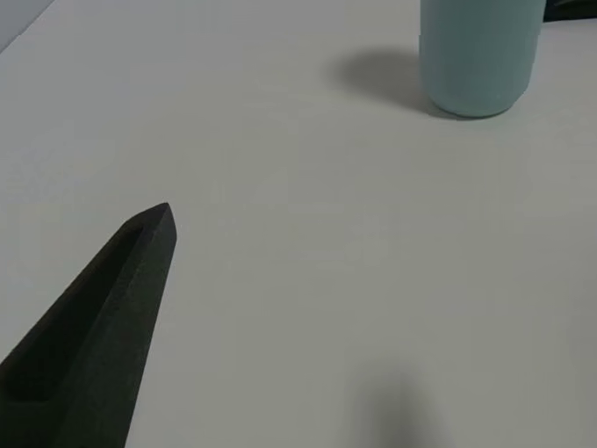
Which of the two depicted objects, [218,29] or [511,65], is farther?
[218,29]

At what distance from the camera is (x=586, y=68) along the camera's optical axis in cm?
36.3

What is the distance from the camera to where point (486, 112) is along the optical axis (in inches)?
12.72

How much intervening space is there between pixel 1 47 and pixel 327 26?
26.4 cm

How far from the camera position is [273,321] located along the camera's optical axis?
0.744 feet

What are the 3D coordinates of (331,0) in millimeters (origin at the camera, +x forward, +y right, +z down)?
(494, 30, -194)

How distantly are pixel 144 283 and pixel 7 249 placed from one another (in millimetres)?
208

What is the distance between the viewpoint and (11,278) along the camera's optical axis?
26.5 cm

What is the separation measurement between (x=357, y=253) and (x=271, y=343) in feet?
0.192

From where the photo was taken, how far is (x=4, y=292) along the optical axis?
0.258 meters

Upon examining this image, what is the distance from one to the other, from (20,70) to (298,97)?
22.3cm

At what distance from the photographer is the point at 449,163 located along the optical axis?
0.295 metres

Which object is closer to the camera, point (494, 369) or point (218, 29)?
point (494, 369)

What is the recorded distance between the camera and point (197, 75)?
1.339 feet

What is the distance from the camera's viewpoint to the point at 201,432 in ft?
0.635

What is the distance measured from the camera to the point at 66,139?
35.5 cm

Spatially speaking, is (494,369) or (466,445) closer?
(466,445)

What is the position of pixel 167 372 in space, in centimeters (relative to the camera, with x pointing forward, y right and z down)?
(21.4, -4.9, 5.5)

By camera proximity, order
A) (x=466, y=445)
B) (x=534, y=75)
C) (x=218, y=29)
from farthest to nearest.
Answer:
(x=218, y=29)
(x=534, y=75)
(x=466, y=445)

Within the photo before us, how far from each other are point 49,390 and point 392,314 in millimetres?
159

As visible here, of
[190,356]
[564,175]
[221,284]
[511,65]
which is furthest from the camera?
[511,65]

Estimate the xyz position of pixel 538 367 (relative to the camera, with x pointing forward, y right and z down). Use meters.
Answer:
(0.196, 0.086, 0.051)

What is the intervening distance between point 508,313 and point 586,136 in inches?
5.62
